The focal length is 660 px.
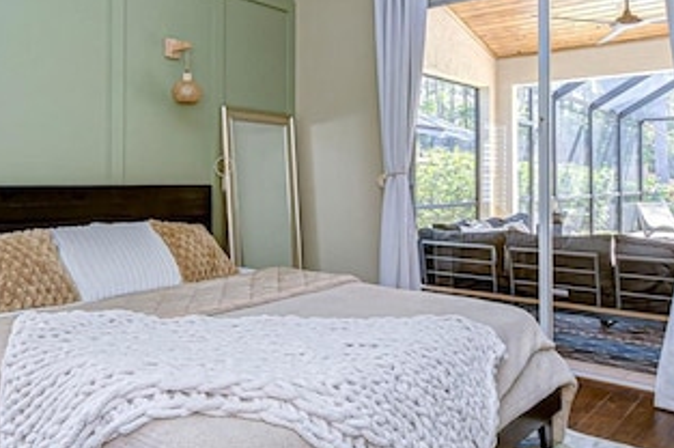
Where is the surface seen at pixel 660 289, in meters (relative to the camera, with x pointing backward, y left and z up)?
(-3.96, -1.71, -0.32)

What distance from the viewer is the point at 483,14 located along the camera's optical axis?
14.3ft

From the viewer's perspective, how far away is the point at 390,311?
278 centimetres

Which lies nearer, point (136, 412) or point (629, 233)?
point (136, 412)

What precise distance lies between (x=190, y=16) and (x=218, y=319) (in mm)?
2537

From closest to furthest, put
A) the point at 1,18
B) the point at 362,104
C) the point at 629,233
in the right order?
the point at 1,18, the point at 629,233, the point at 362,104

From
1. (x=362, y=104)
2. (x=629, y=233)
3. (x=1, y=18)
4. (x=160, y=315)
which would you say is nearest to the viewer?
(x=160, y=315)

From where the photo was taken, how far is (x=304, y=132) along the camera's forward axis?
17.0ft

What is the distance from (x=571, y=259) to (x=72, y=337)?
10.1 ft

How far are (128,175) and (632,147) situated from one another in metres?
2.91

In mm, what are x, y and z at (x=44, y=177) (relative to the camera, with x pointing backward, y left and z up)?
(-3399, 1610, 246)

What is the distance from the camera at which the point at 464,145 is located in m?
4.56

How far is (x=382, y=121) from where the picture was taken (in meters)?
4.63

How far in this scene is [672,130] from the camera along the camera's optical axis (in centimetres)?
381

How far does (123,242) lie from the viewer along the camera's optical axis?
3.27 meters

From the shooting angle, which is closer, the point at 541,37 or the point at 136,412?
the point at 136,412

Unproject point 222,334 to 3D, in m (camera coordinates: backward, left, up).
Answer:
(-2.23, 0.39, -0.37)

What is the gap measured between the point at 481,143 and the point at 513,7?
2.91 feet

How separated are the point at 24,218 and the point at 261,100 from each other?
7.05 feet

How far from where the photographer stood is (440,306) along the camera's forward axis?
9.31ft

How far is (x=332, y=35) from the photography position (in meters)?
4.96

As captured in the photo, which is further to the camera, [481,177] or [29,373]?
[481,177]

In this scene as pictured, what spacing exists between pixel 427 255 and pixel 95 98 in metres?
2.46
